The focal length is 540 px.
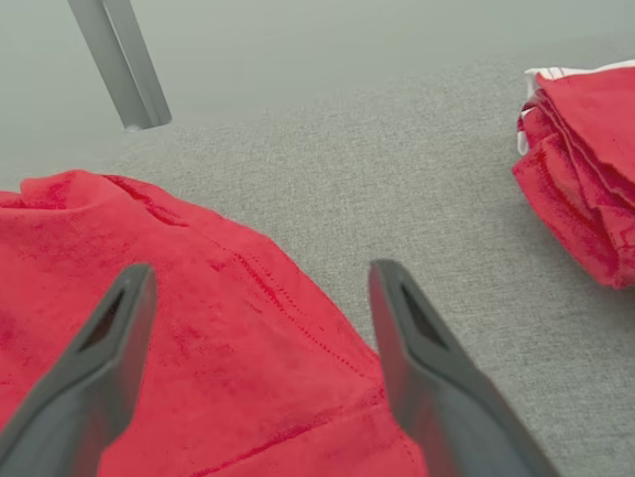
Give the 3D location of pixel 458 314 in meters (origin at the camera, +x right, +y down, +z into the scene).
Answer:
(0.057, 0.031, 0.233)

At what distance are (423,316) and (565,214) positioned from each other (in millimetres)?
161

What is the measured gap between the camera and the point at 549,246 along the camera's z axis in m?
0.255

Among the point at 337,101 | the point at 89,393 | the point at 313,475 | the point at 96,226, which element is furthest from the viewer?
the point at 337,101

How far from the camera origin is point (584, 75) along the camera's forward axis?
280 mm

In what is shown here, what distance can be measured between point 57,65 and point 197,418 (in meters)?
0.670

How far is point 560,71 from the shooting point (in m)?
0.292

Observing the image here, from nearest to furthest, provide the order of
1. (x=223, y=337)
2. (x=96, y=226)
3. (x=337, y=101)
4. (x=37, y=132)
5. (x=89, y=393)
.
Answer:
1. (x=89, y=393)
2. (x=223, y=337)
3. (x=96, y=226)
4. (x=337, y=101)
5. (x=37, y=132)

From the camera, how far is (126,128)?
2.502ft

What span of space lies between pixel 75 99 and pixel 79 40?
8.8cm

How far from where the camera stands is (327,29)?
2.258 ft

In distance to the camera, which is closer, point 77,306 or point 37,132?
point 77,306

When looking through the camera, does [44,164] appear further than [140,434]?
Yes

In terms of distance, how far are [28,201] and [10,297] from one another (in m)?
0.053

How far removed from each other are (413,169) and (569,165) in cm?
9.4

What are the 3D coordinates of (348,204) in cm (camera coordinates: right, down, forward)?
(1.7, -1.9, 29.9)

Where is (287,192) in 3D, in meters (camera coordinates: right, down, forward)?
(-0.017, -0.027, 0.317)

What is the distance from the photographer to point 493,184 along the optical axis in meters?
0.294

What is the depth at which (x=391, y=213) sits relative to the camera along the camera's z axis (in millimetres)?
288

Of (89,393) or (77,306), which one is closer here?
(89,393)

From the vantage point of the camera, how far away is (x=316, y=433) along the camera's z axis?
0.564 feet

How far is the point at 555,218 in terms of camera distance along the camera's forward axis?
9.30 inches

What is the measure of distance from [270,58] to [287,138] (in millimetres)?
375
